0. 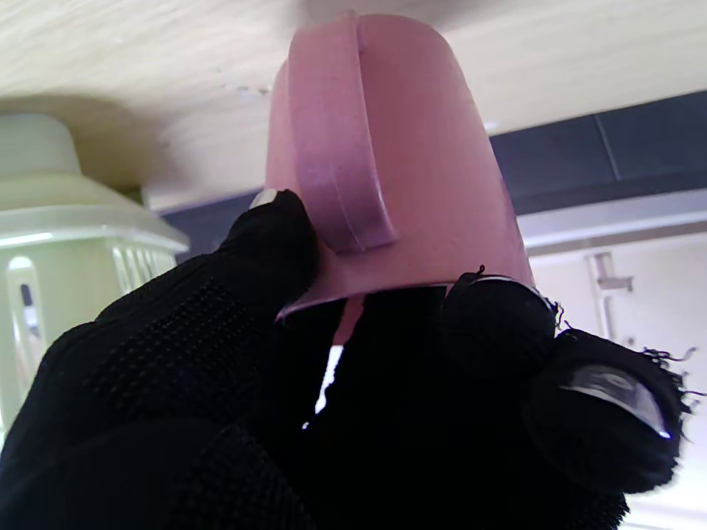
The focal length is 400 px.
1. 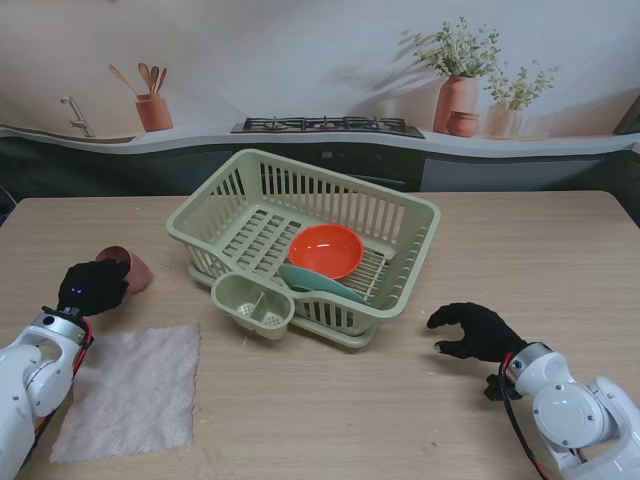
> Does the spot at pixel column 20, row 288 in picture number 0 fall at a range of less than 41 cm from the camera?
Yes
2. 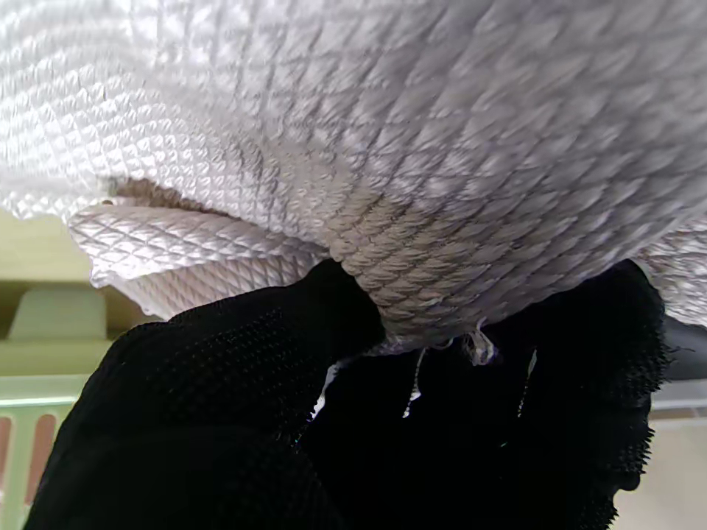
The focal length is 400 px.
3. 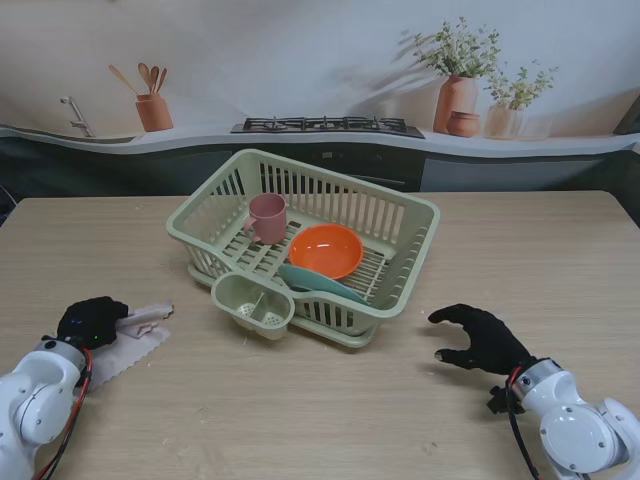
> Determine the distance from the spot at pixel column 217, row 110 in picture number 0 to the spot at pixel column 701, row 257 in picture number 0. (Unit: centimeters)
Approx. 50.7 cm
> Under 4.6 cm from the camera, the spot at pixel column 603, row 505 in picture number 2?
No
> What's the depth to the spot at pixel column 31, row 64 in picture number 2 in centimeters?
Approx. 6.9 cm
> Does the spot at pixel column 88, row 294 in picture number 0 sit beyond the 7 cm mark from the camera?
Yes
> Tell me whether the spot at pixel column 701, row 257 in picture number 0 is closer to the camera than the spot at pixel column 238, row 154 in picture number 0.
No
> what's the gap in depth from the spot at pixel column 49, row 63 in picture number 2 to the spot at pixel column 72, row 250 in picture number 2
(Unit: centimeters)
Approx. 9.8 cm
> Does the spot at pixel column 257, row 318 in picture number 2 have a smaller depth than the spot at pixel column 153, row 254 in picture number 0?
Yes
